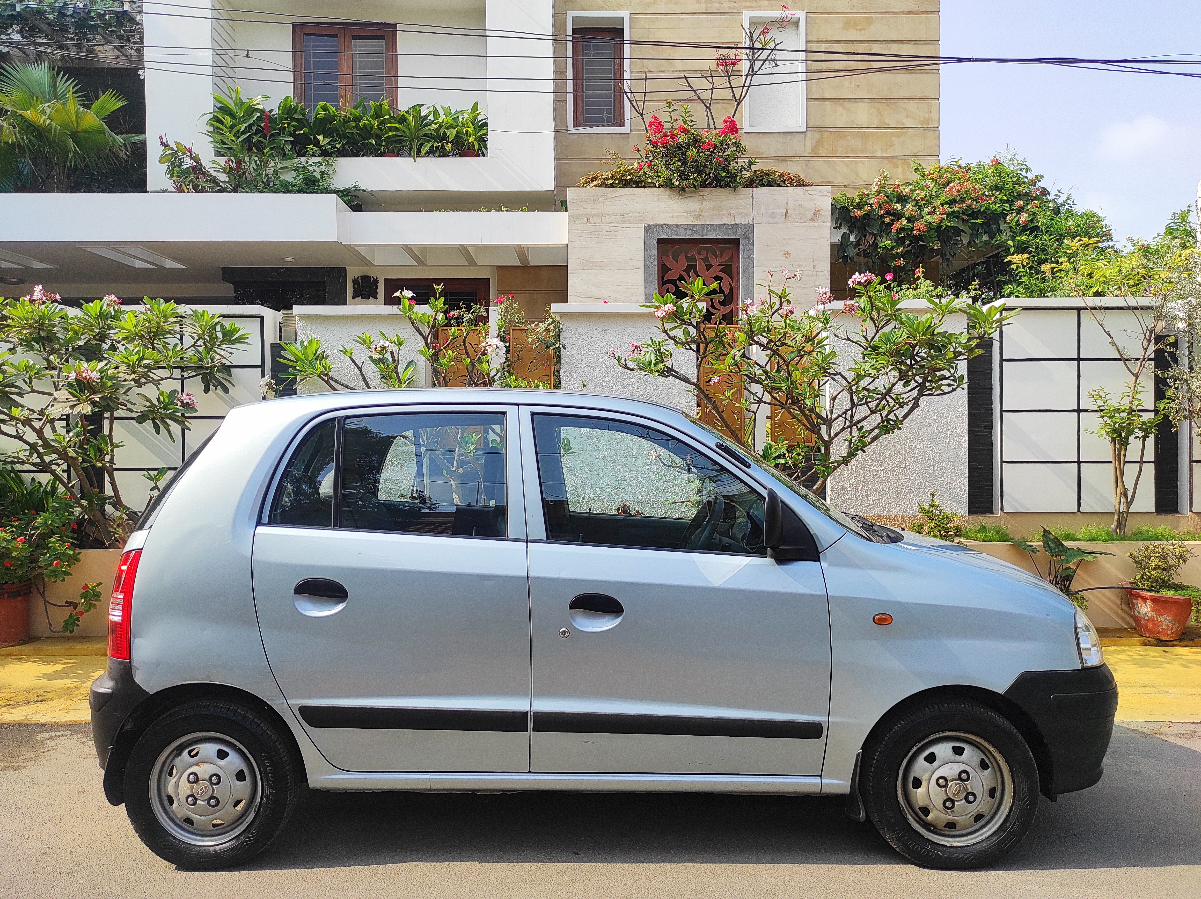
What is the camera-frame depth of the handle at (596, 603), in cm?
270.5
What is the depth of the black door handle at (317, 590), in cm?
275.0
